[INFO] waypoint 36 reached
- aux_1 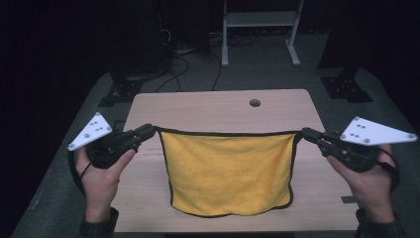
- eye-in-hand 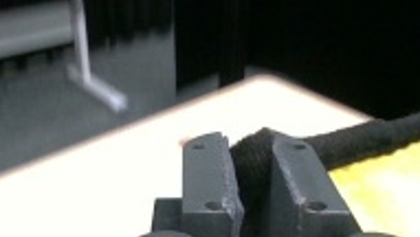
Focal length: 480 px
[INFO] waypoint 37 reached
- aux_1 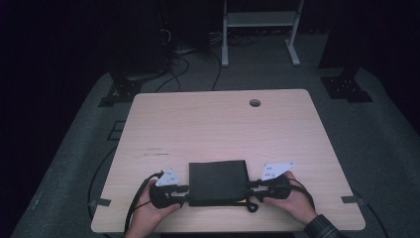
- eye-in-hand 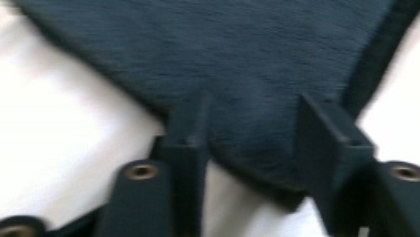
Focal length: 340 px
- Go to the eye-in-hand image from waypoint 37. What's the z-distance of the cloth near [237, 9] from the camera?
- About 0.16 meters
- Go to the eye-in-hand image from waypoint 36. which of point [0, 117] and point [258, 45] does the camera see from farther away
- Point [0, 117]
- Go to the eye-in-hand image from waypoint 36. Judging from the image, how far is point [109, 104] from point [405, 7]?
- About 1.38 meters
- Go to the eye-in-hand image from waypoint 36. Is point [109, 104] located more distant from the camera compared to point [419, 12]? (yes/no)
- Yes
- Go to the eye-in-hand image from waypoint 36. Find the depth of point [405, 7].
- About 1.28 meters
